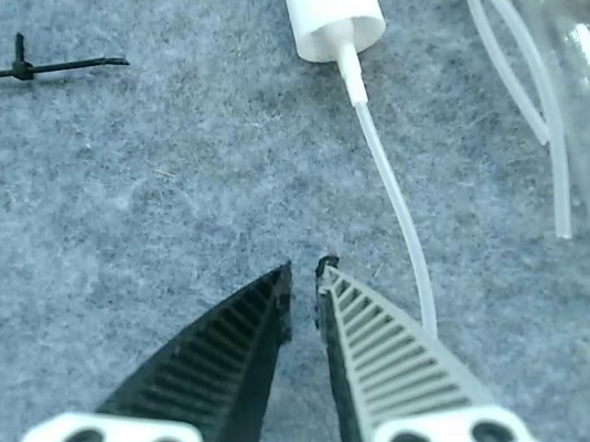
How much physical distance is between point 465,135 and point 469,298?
0.042 m

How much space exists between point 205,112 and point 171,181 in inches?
0.87

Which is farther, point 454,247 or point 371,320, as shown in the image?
point 454,247

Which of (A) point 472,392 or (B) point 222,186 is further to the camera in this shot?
(B) point 222,186

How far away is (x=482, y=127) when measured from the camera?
12.8cm

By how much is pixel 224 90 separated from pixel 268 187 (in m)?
0.031

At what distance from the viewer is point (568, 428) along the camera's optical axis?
123 millimetres

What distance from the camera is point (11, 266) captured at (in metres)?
0.154

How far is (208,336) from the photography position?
10.5 cm

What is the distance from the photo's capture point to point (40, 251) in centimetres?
15.2

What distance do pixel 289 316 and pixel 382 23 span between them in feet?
0.258

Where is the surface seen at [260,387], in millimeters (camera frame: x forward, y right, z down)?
(109, -7, 36)

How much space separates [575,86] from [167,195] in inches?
4.44

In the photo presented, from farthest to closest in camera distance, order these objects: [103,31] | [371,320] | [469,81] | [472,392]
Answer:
[103,31], [469,81], [371,320], [472,392]

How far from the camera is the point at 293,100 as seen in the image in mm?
138

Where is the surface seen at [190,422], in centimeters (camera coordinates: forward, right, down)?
(8.4, -1.7, 3.3)

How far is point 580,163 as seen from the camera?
0.123 meters

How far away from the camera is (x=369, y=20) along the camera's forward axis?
0.385ft

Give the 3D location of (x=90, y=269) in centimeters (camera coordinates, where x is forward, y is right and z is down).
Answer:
(14.9, -6.0, 1.4)

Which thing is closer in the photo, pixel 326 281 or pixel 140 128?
pixel 326 281

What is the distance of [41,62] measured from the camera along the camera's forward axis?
0.153 m

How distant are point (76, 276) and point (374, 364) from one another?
0.097m

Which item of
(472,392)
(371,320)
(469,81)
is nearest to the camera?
(472,392)
